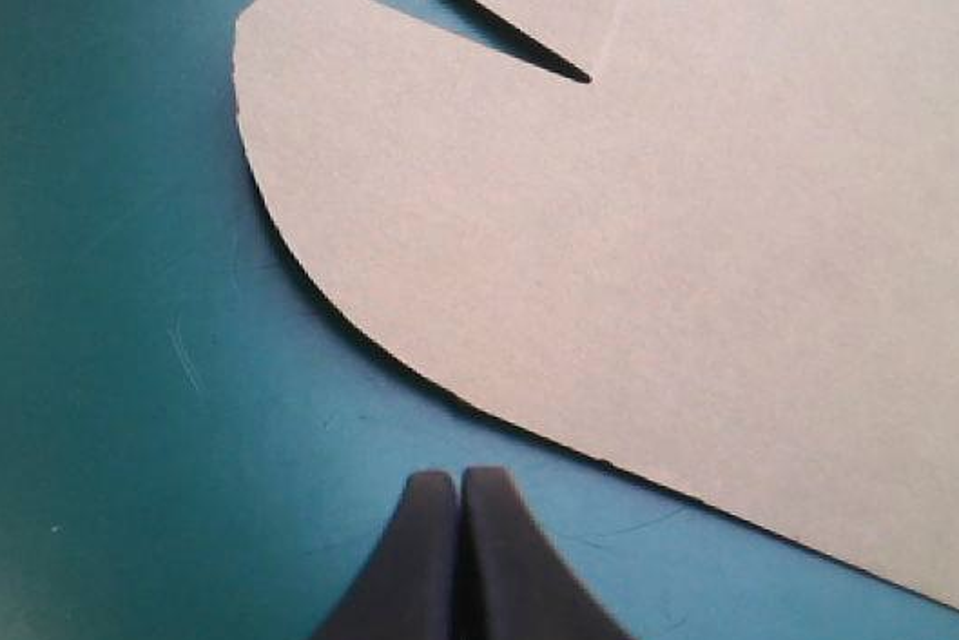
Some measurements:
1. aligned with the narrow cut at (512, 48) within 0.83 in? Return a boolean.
false
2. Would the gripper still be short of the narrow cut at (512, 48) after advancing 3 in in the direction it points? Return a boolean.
true
